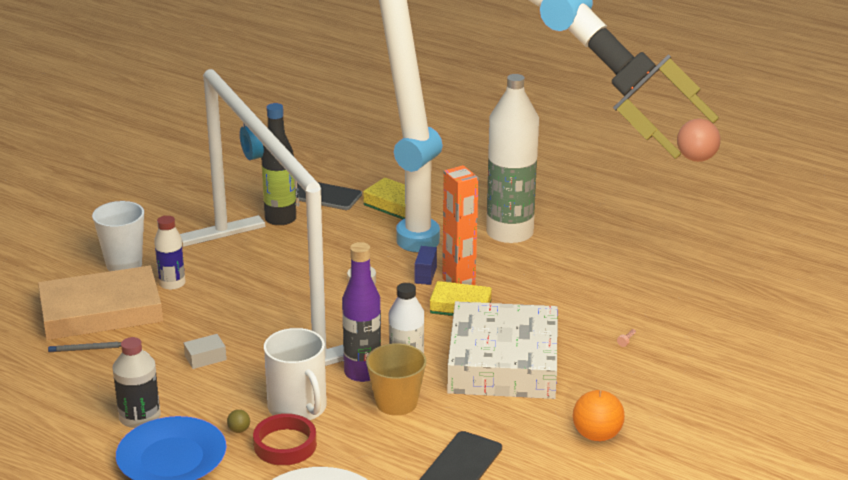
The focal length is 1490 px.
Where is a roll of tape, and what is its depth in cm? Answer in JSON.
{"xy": [250, 144], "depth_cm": 246.8}
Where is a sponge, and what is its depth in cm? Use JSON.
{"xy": [454, 294], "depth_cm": 252.4}
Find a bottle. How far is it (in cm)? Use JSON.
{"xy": [360, 315], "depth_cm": 229.2}
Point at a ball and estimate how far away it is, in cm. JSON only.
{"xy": [238, 421], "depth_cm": 222.4}
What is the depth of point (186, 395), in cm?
232.5
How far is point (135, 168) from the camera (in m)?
2.97
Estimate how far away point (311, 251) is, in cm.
228.3
